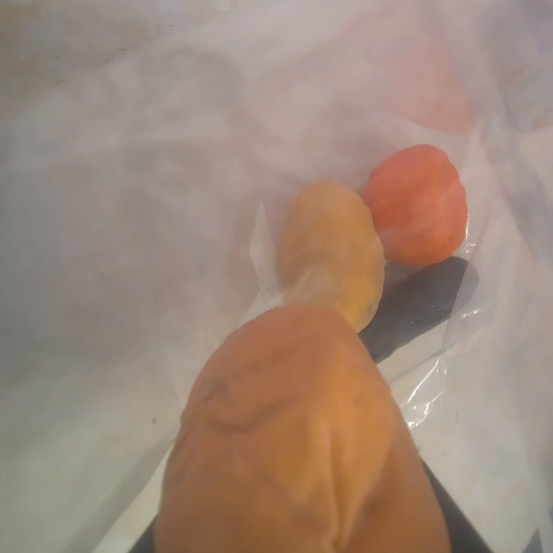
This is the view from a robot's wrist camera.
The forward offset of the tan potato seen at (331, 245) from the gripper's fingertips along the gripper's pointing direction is eleven centimetres.
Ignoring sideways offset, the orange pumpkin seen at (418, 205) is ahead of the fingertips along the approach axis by fifteen centimetres.
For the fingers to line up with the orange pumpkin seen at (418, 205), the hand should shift seven centimetres right.
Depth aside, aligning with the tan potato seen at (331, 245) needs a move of two centimetres right and two centimetres up.
